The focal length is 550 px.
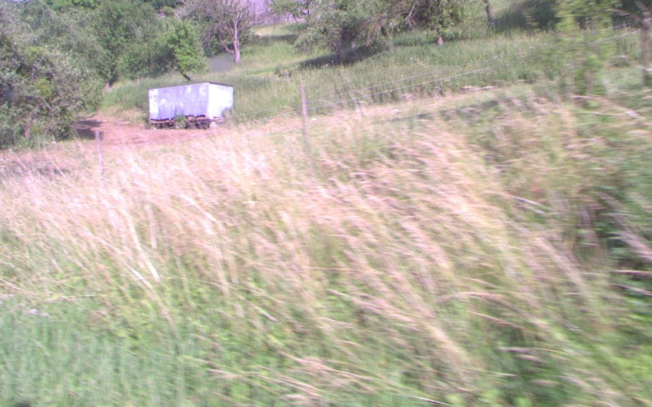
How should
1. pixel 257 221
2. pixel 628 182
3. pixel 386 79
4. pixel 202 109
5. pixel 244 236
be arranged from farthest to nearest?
pixel 202 109
pixel 386 79
pixel 244 236
pixel 257 221
pixel 628 182

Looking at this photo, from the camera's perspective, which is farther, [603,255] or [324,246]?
[324,246]

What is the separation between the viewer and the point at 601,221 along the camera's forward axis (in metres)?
3.92

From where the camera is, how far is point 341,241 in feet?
14.6

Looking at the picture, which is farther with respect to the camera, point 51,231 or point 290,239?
point 51,231

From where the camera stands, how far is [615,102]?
17.6ft

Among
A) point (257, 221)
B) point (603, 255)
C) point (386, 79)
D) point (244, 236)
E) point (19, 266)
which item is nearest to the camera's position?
point (603, 255)

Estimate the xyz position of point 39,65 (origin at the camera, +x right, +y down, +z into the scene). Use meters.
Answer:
(-8.52, -3.99, 16.86)

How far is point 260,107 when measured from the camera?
3264 cm

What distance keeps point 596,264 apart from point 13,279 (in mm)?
5658

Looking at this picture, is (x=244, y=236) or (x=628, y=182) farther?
(x=244, y=236)

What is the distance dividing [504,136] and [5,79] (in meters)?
14.3

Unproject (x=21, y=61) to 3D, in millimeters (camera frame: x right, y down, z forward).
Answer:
(-8722, -3952, 16223)

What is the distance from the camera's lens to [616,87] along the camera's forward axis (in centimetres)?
546

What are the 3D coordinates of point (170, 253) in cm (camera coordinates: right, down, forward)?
(-138, 43, 506)

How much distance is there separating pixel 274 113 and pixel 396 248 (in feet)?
96.1

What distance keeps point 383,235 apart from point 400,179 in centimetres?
101

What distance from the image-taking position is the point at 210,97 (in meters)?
31.4

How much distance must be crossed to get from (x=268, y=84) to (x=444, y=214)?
3350 cm

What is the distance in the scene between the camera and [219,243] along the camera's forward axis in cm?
489

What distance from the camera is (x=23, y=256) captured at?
6387 mm

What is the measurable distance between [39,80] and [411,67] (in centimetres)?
1879

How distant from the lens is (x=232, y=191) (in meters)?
5.95
